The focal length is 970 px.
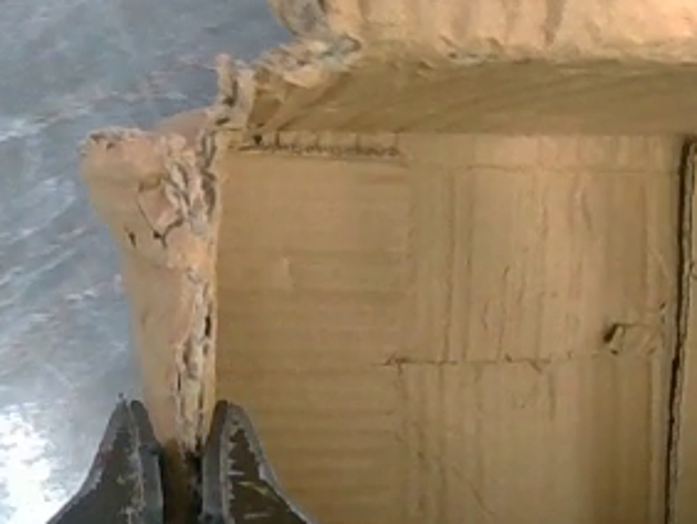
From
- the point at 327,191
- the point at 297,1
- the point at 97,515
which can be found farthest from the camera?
the point at 327,191

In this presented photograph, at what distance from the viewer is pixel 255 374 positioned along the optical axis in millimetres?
301

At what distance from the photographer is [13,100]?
1.059 ft

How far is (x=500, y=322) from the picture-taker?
32.4 cm

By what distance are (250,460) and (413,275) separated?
0.202 m

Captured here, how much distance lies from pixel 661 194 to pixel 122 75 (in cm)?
18.4

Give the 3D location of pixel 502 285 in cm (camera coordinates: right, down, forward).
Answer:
(4.9, 0.8, 32.4)

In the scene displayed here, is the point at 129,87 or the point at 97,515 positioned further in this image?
the point at 129,87

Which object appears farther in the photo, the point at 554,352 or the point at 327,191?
the point at 554,352

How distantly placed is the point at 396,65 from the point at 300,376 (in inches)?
7.52

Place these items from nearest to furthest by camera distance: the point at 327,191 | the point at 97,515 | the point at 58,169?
the point at 97,515 < the point at 327,191 < the point at 58,169

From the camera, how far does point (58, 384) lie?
319 millimetres

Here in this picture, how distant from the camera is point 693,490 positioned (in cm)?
33.0

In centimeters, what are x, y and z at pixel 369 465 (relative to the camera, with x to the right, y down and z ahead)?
(0.6, 6.6, 31.7)

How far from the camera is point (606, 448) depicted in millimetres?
330

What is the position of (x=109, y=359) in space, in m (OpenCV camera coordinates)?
(-0.081, 0.033, 0.323)

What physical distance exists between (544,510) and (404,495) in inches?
1.82

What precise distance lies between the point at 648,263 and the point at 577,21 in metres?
0.220

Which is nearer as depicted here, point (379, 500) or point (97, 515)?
point (97, 515)

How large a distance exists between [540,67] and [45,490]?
0.797 feet

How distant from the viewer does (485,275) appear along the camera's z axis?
1.057 feet

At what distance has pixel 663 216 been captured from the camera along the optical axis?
0.337 meters

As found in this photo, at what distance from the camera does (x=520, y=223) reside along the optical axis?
324 millimetres
